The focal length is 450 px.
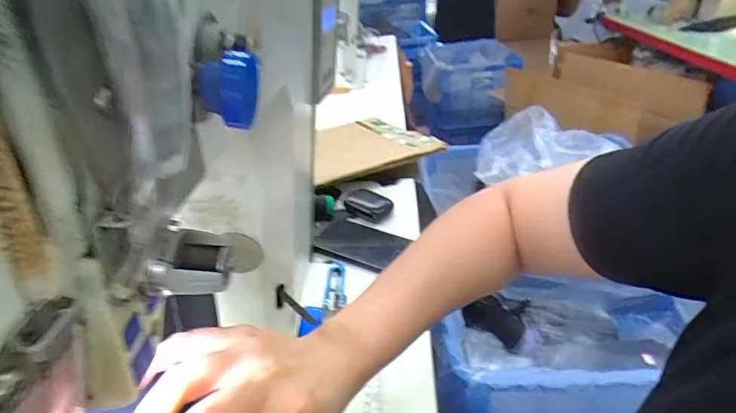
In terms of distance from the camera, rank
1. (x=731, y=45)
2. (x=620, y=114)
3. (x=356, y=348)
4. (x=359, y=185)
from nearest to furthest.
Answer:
(x=356, y=348) < (x=359, y=185) < (x=731, y=45) < (x=620, y=114)

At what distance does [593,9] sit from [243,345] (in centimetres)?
243.7

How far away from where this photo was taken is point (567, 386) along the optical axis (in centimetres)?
62.7

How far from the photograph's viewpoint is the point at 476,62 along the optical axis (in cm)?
222.1

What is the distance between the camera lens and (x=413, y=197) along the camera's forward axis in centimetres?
81.6

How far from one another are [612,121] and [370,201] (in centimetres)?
133.5

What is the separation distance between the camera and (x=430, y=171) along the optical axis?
1.267 meters

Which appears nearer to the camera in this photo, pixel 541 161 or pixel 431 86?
pixel 541 161

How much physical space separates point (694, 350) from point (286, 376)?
0.222m

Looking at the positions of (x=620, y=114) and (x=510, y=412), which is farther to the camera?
(x=620, y=114)

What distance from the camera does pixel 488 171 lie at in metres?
1.188

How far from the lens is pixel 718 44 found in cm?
141.5

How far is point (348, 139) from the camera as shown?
92.9 cm

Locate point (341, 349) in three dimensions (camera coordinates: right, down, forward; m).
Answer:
(-0.018, 0.096, 0.301)

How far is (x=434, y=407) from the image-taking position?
45.6 cm

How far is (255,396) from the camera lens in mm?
220

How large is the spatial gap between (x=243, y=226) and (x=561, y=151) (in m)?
0.907

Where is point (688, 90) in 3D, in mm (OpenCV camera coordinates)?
(1147, -415, 1596)

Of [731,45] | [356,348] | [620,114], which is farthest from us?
[620,114]

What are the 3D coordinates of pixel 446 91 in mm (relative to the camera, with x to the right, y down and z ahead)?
(347, -511, 1980)

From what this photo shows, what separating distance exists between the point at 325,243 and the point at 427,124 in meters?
1.504

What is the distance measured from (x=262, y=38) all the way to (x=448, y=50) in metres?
2.055

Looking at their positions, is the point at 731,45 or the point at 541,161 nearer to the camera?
the point at 541,161
